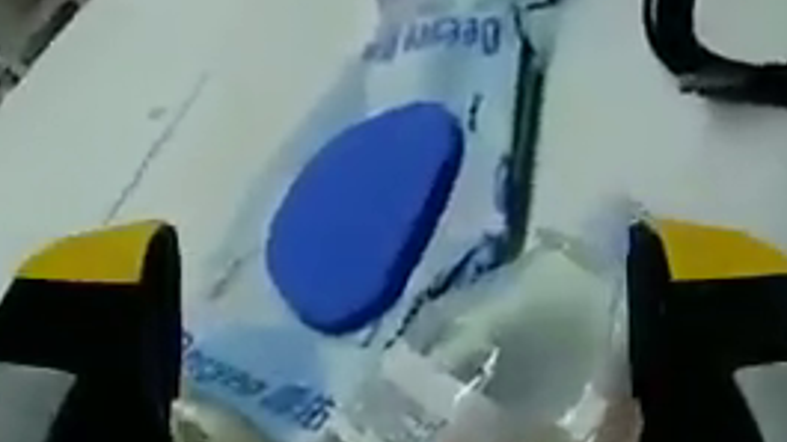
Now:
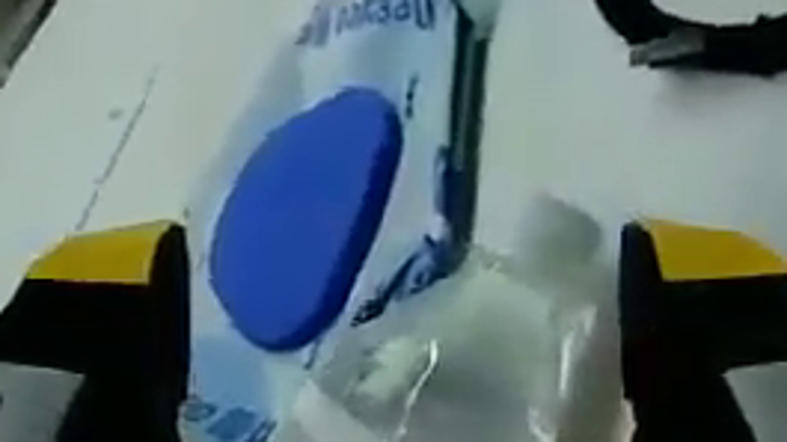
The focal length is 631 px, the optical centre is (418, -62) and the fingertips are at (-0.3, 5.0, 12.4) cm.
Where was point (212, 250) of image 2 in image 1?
[268, 242]
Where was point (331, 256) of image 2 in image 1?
[392, 249]
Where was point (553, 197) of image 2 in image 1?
[625, 197]
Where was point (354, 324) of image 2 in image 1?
[420, 305]
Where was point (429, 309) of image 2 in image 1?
[497, 288]
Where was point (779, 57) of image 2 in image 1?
out of view
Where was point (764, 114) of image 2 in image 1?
out of view
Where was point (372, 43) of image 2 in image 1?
[439, 62]
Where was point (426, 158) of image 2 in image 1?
[487, 167]
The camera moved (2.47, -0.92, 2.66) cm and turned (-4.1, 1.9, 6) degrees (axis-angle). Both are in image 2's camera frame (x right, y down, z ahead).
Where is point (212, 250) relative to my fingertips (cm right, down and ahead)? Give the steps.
Same point in image 1: (268, 242)
Lens distortion: too large to triangulate
Depth by eye ~ 22.9 cm
Right of the camera ~ -8.5 cm
Down from the camera ~ 12.9 cm
From the fingertips = (right, down, depth) - fingertips = (-8.5, 12.9, 22.9) - (-0.3, 5.0, 12.4) = (-8.2, 7.9, 10.5) cm
Between the fingers? no
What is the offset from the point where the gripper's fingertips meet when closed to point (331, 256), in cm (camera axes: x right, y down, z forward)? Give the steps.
Same point in image 1: (392, 249)
Lens distortion: too large to triangulate
Depth by eye ~ 19.9 cm
Right of the camera ~ -3.0 cm
Down from the camera ~ 11.1 cm
From the fingertips = (right, down, depth) - fingertips = (-3.0, 11.1, 19.9) - (-0.3, 5.0, 12.4) = (-2.7, 6.1, 7.5) cm
Between the fingers? no
